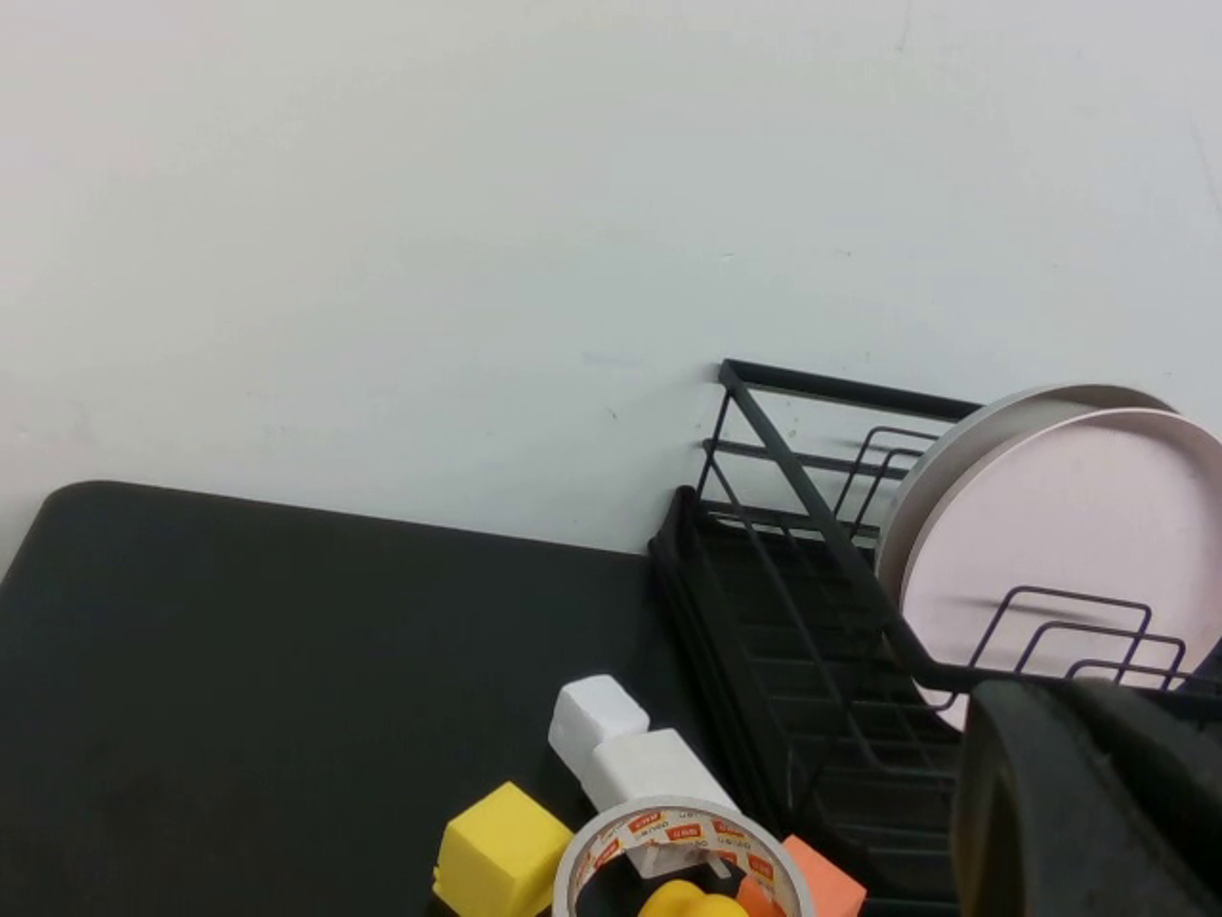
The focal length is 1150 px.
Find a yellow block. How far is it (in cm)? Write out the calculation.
Location: (503, 849)
Opposite edges: (443, 836), (554, 872)
Apparent size = sqrt((554 - 443)^2 + (872 - 836)^2) = 117 px
Real size: about 4.3 cm
Depth = focal length * real size / apparent size = 1150 * 4.3 / 117 = 42.3 cm
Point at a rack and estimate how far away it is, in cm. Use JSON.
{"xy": [808, 660], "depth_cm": 64.2}
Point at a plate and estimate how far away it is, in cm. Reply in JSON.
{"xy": [1100, 505], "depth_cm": 58.7}
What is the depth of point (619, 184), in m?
0.631
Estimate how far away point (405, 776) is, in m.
0.501
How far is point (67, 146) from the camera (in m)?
0.576
